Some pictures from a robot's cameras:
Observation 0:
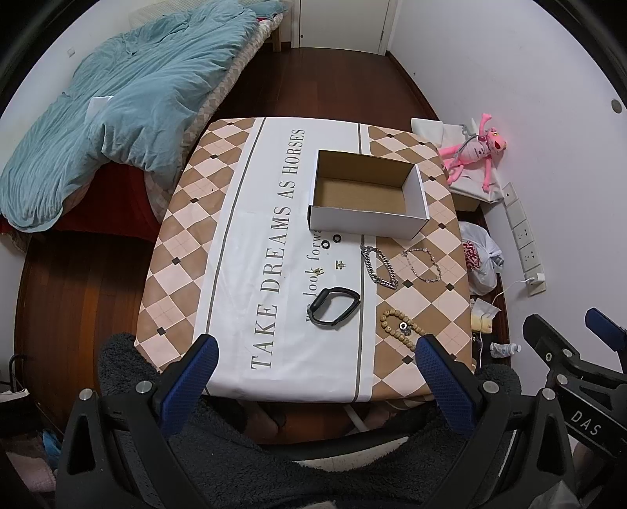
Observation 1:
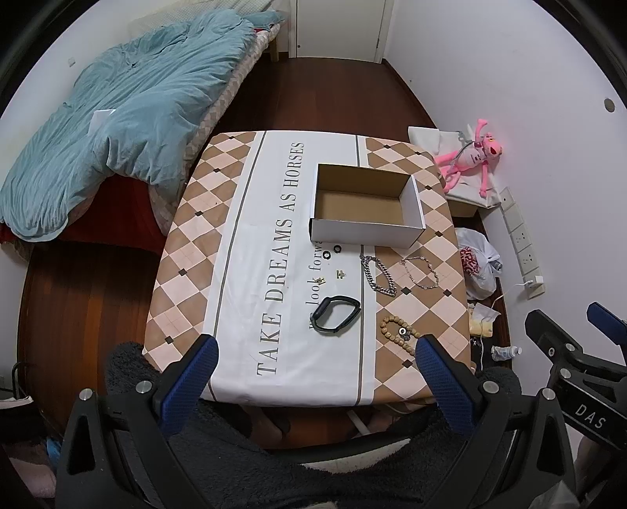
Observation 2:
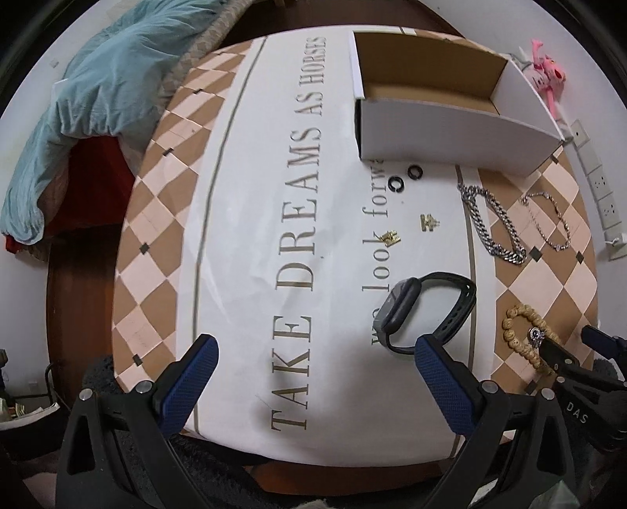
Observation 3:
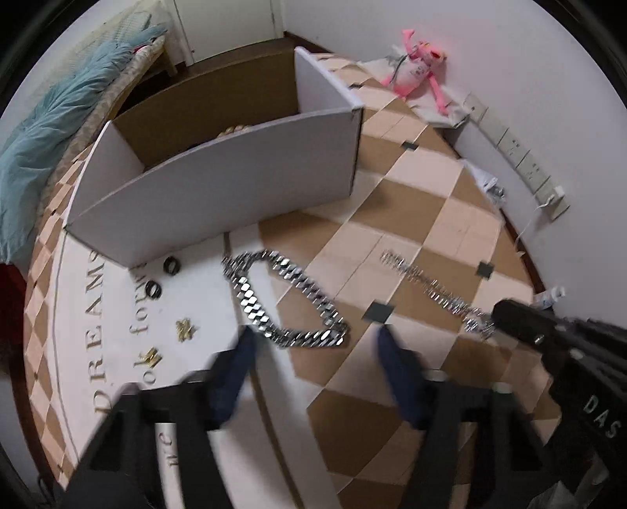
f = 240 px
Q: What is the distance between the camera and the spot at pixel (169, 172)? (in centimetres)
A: 9.0
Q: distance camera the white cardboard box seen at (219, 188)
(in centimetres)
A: 11.4
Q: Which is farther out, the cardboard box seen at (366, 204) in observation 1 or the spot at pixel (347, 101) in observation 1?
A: spot at pixel (347, 101) in observation 1
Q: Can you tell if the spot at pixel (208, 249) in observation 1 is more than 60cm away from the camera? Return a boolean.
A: false
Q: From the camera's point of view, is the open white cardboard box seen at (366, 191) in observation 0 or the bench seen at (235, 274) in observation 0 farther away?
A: open white cardboard box
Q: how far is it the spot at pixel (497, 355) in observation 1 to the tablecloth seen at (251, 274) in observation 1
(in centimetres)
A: 92.7
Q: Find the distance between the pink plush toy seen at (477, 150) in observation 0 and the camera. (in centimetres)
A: 73.3
